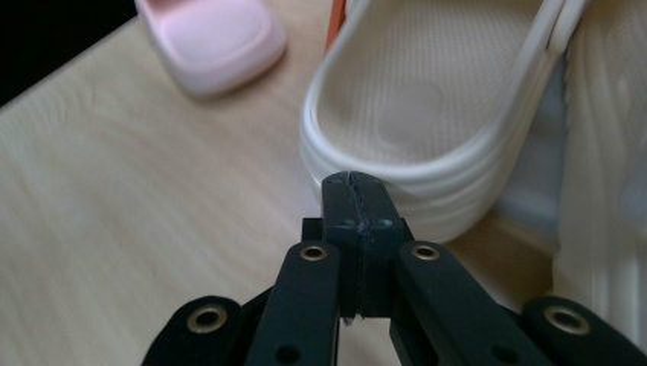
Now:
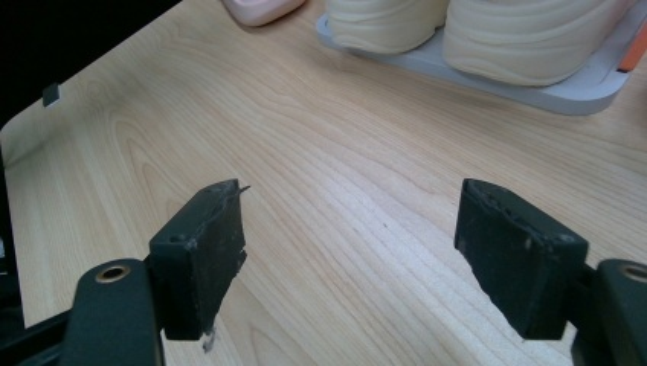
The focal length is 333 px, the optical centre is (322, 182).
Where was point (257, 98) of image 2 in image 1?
[215, 240]
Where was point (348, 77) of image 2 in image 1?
hidden
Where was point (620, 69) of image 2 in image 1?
out of view
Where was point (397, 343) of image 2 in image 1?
out of view
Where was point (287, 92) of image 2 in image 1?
[268, 232]
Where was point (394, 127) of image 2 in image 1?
hidden
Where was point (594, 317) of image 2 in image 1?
on the gripper
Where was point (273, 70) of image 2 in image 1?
[240, 183]
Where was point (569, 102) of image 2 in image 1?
out of view
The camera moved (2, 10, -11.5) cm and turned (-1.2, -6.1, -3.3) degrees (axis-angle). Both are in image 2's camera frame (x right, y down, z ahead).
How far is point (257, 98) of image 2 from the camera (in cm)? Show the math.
Same point in image 1: (215, 240)
Lens distortion: small
Without the rotation = (215, 240) rotated by (1.2, 6.1, 3.3) degrees = (250, 226)
Shift in y = 226 - 98 = 128 px
Pixels from centre = 226 - 182 = 44 px
Depth = (focal length · move down - pixels from centre · move ahead) / shift = (333 · 10 - 44 · (-11.5)) / 128 = (3330 - (-506)) / 128 = 3836 / 128 = 30.0 cm
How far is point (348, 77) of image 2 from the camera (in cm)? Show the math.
Same point in image 1: hidden, so can't triangulate
Estimated depth ≈ 27.8 cm
